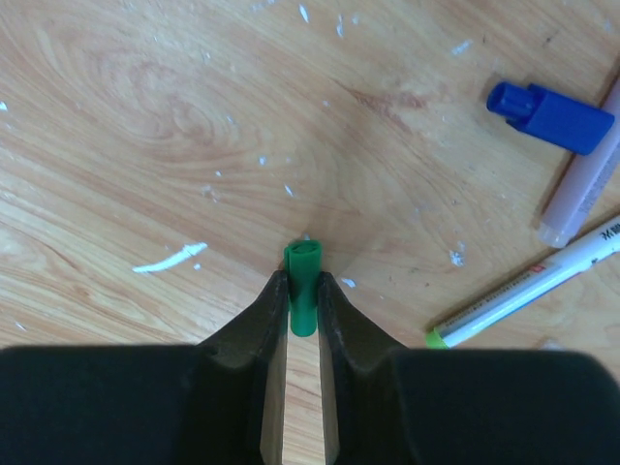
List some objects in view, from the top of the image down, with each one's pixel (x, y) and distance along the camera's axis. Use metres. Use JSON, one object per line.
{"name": "blue marker cap", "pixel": [536, 110], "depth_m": 0.105}
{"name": "light purple marker", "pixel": [586, 176], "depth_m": 0.117}
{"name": "white marker", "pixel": [604, 241], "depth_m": 0.131}

